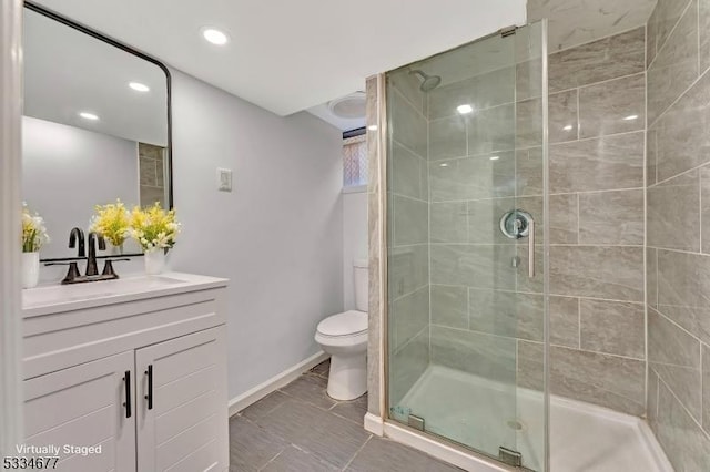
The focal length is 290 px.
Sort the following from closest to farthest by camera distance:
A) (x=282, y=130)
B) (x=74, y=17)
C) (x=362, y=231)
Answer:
(x=74, y=17) → (x=282, y=130) → (x=362, y=231)

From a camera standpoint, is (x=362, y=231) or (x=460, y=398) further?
(x=362, y=231)

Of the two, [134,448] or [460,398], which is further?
[460,398]

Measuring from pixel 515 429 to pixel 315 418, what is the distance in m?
1.09

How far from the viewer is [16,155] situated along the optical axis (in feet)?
1.08

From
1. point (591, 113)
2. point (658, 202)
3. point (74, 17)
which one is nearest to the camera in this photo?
point (74, 17)

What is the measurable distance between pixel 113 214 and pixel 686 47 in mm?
2535

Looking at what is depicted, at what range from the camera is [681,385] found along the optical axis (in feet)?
3.95

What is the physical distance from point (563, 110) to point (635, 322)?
1.32 m

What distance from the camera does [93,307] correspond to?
0.92m

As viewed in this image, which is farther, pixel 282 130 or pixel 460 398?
pixel 282 130

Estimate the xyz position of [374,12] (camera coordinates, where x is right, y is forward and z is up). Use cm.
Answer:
(8, 117, 92)

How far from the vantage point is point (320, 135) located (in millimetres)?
2492

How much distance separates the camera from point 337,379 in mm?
1938

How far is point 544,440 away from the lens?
1290 millimetres

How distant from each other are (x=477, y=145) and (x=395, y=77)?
64 centimetres

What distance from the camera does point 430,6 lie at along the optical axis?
3.76 feet

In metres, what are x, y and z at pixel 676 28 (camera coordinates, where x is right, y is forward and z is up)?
(1.39, 1.23, 0.90)

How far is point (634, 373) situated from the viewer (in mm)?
1622

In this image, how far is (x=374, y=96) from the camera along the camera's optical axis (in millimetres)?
1670

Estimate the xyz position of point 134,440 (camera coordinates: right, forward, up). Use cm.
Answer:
(-78, 101, -72)

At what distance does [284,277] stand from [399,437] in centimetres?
127

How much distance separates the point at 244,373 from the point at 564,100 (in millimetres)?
2674
